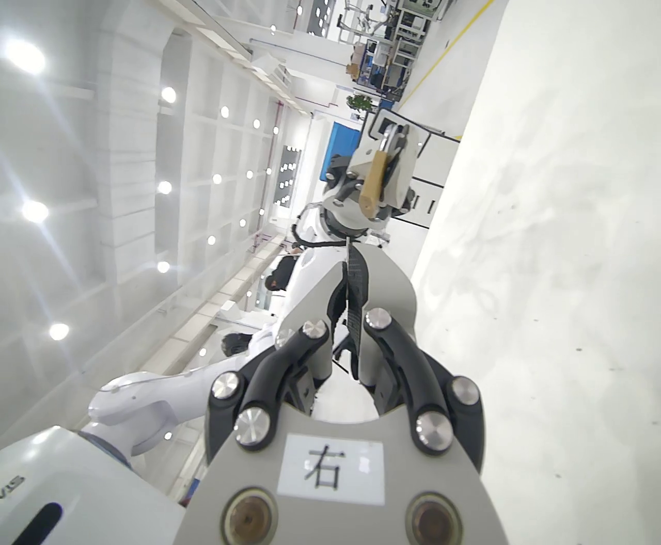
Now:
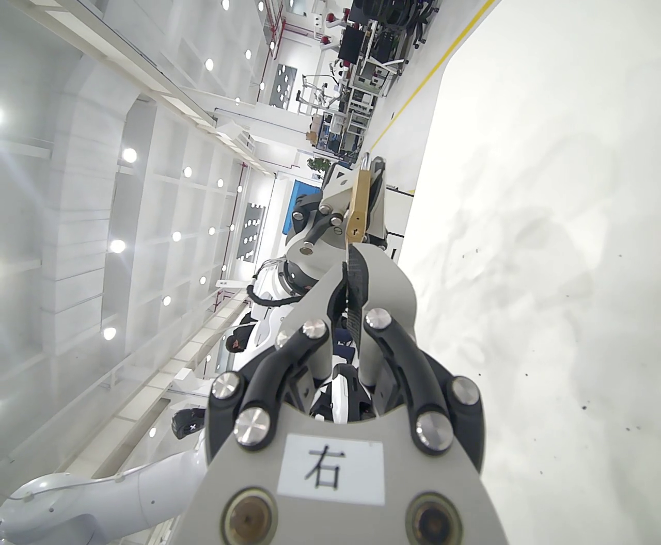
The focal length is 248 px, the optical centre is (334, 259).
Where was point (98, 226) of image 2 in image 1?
[145, 167]
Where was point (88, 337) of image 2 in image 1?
[145, 270]
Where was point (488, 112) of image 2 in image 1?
[547, 61]
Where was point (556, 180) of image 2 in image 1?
[596, 143]
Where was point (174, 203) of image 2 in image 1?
[213, 145]
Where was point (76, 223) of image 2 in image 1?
[126, 165]
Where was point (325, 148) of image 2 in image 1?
[366, 84]
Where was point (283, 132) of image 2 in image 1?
[322, 63]
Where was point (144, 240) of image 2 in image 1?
[187, 182]
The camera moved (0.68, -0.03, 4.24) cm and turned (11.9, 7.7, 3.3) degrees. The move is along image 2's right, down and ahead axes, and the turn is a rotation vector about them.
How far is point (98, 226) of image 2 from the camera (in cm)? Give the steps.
Match in image 1: (145, 167)
Lens distortion: too large to triangulate
Depth ≈ 329.9 cm
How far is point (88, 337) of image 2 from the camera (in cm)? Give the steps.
Match in image 1: (145, 270)
Lens distortion: too large to triangulate
Depth ≈ 342.2 cm
